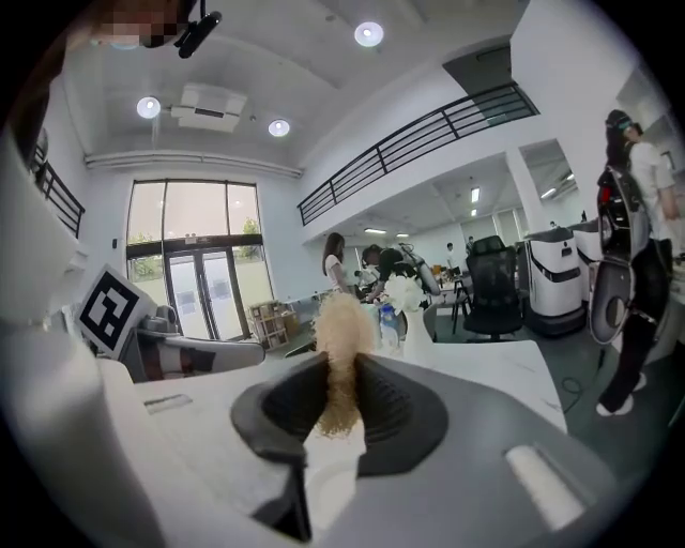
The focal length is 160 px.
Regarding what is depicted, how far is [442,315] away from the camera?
2757mm

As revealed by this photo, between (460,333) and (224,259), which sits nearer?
(460,333)

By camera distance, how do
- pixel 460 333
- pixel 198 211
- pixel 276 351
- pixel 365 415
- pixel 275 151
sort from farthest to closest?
pixel 275 151, pixel 198 211, pixel 276 351, pixel 460 333, pixel 365 415

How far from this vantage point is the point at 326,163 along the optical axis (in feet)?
13.202

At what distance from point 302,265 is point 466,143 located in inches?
185.25

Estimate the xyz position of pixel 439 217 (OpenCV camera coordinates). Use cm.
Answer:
(310.5, -178.7, 467.5)

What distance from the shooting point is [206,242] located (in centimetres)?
315.3

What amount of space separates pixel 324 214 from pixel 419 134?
9.683 ft

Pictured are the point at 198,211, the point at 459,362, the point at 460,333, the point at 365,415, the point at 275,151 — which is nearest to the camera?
the point at 365,415

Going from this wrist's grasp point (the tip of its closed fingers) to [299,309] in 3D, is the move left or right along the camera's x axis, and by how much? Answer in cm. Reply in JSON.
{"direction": "left", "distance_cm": 111.8}

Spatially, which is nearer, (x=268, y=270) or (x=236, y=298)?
(x=236, y=298)

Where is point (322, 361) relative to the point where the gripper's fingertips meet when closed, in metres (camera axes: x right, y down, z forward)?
(-0.007, 0.004, -0.011)

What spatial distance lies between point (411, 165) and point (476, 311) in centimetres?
277.6

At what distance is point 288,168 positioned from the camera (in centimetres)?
450.6

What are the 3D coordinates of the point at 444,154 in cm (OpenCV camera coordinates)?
(177.7, -208.7, 219.9)

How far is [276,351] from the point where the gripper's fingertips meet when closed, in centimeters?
320.7

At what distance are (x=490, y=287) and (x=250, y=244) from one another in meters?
4.923

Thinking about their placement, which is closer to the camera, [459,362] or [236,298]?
[459,362]

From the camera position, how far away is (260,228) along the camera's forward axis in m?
4.166

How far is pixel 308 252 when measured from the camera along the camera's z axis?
191.72 inches

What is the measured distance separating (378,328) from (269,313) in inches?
108.56

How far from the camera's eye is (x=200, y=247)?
3.069m

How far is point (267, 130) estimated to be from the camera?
333.8 centimetres

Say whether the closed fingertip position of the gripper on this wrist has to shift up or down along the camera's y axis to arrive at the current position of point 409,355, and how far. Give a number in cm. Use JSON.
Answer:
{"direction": "down", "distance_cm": 21.5}

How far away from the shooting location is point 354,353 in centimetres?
10.0

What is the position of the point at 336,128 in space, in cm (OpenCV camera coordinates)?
(-20.4, -383.8, 346.5)

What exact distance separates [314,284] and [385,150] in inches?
153.95
